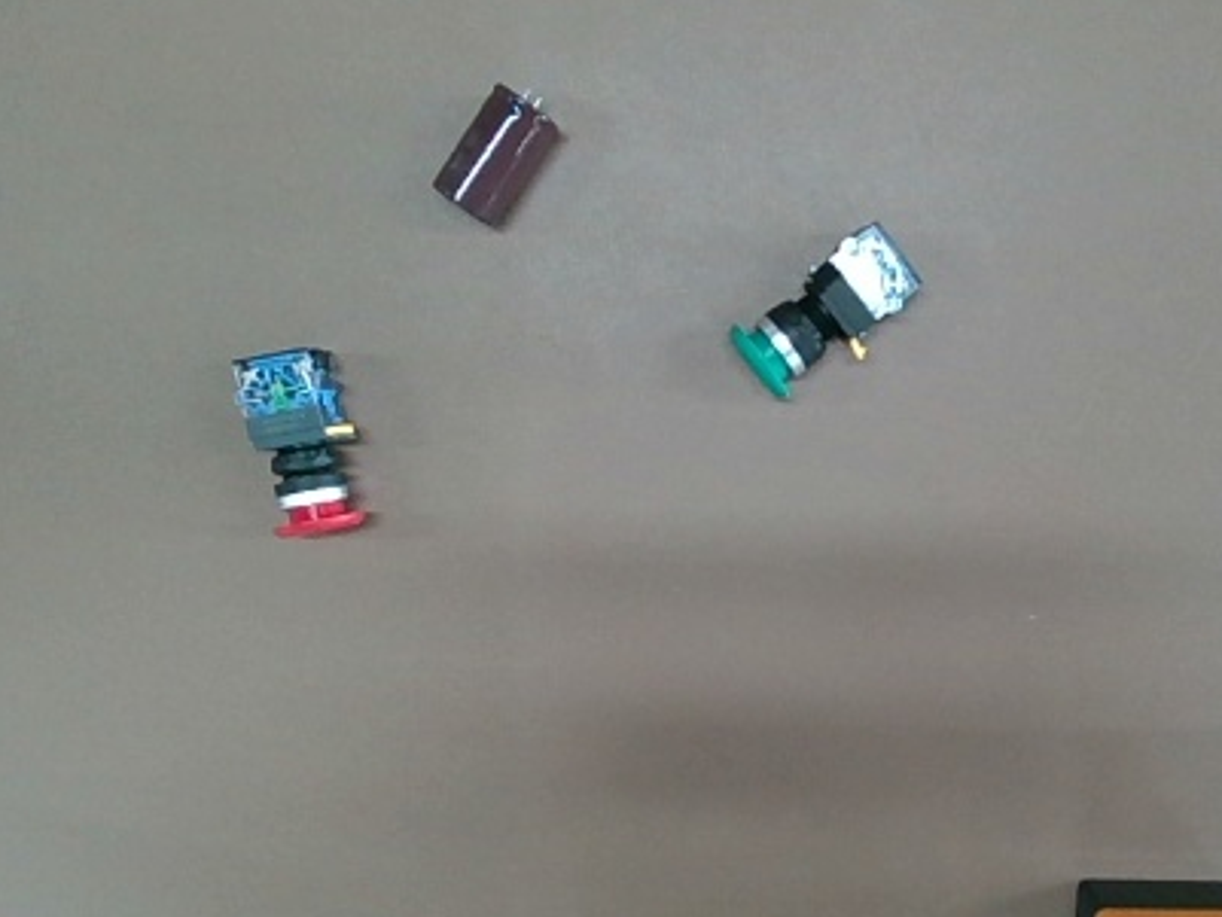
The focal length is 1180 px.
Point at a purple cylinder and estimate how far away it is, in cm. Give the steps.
Position in the image: (507, 144)
Endpoints: (463, 209), (535, 100)
Size in the image = sqrt((535 - 463)**2 + (209 - 100)**2) = 131 px
Real size ~ 5.4 cm
Depth = focal length * real size / size in the image = 1180 * 5.4 / 131 = 48.6 cm
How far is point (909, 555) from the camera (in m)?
0.537
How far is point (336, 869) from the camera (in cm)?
56.0
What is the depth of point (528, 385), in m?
0.522
